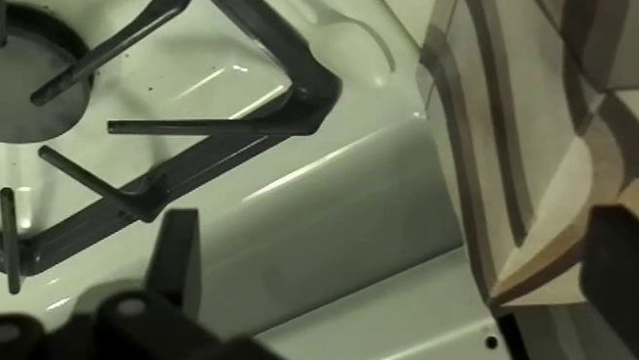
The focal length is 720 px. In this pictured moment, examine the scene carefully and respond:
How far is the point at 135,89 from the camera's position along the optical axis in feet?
1.292

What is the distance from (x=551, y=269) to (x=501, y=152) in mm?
43

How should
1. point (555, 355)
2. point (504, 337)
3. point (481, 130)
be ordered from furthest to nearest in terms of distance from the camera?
point (555, 355) > point (504, 337) > point (481, 130)

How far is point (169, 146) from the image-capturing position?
41.1cm

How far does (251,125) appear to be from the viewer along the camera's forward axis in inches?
14.14

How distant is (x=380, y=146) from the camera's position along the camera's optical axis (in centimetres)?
40.3

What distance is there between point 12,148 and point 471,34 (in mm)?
265

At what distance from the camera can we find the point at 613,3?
21.4 cm

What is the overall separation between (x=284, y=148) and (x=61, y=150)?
0.129m

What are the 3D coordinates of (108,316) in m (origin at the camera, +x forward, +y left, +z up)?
(0.111, 0.033, -0.021)

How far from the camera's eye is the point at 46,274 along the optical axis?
1.565 ft

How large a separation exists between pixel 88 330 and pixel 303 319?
0.237m

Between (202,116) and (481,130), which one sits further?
(202,116)

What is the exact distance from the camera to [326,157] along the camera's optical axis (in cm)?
40.9

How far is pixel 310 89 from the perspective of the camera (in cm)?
36.6

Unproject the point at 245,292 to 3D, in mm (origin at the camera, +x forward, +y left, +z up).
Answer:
(489, 51, -76)

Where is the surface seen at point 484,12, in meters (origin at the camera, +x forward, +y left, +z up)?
(0.258, -0.058, 0.060)

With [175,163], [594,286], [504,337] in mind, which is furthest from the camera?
[175,163]

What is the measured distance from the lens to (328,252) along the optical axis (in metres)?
0.450

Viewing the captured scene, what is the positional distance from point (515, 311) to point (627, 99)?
0.491 ft

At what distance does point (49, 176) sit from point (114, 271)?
0.301 ft

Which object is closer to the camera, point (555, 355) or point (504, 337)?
point (504, 337)
